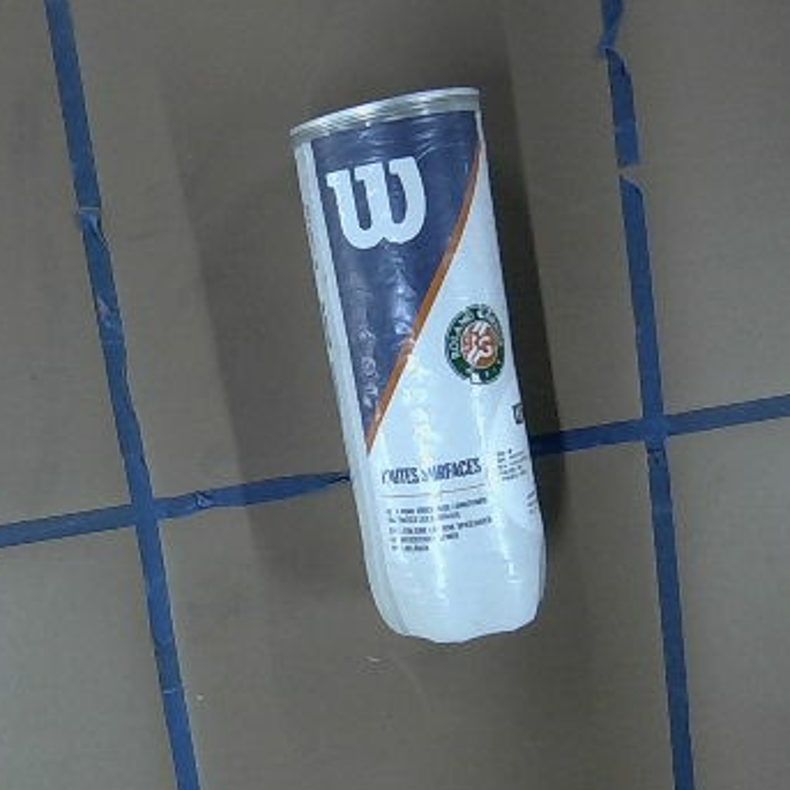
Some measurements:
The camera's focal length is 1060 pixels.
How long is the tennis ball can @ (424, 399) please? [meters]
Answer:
0.213 m
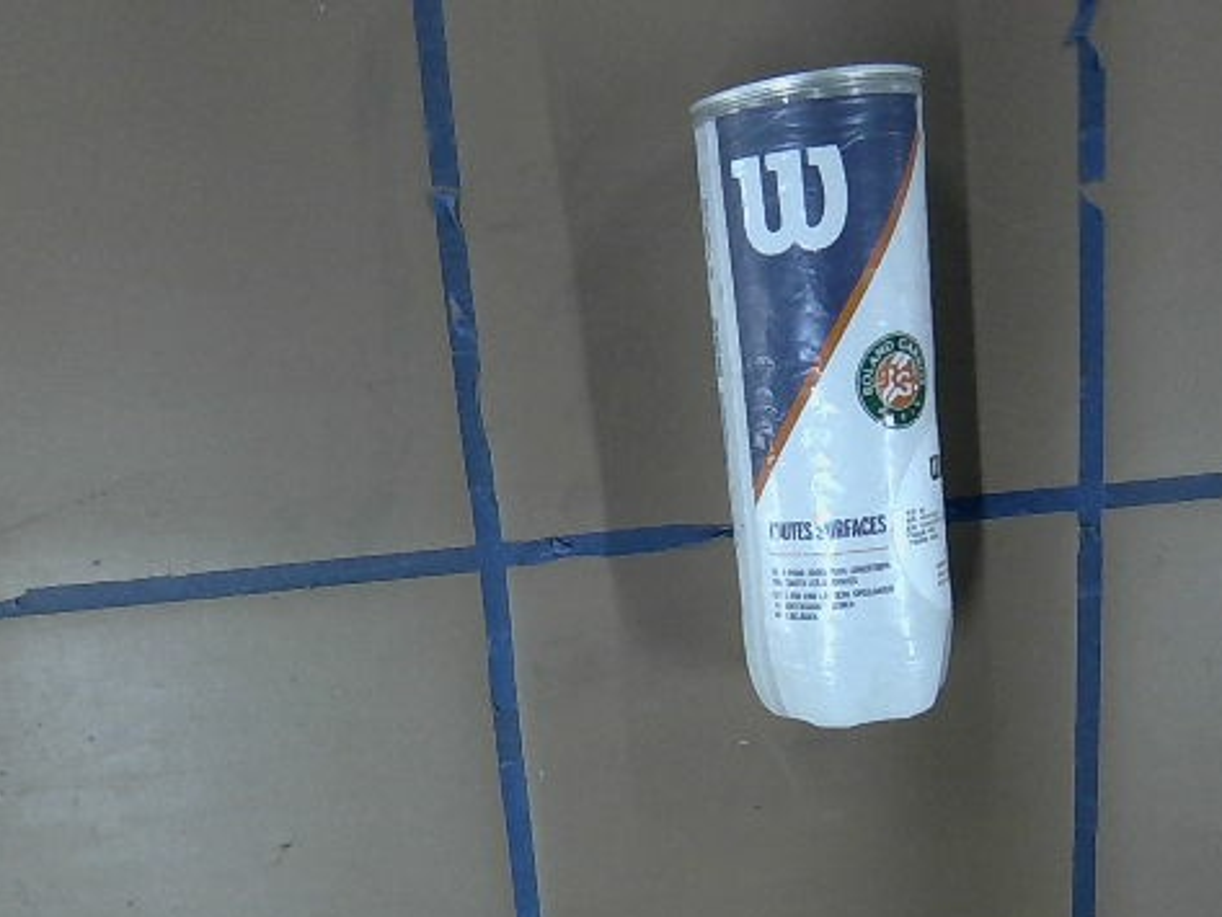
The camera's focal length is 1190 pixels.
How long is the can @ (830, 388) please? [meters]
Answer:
0.212 m
